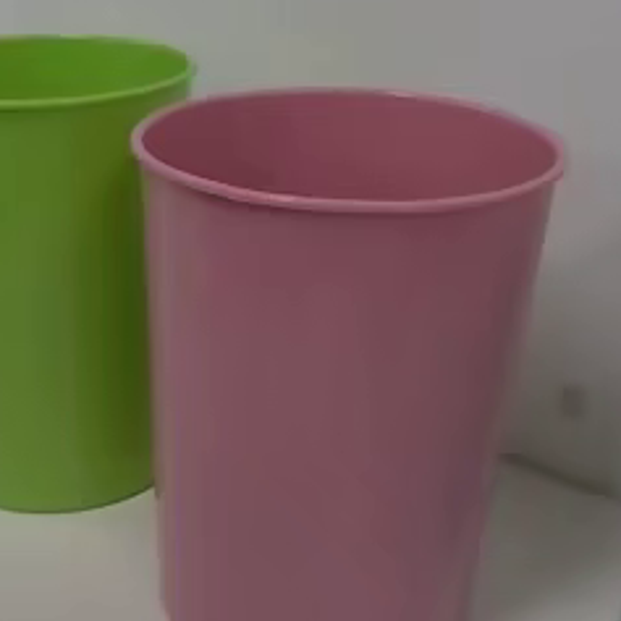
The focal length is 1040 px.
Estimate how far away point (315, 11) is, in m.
0.570
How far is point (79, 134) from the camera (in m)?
0.454
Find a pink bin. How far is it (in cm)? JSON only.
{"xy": [336, 334], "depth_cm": 35.2}
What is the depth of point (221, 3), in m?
0.607
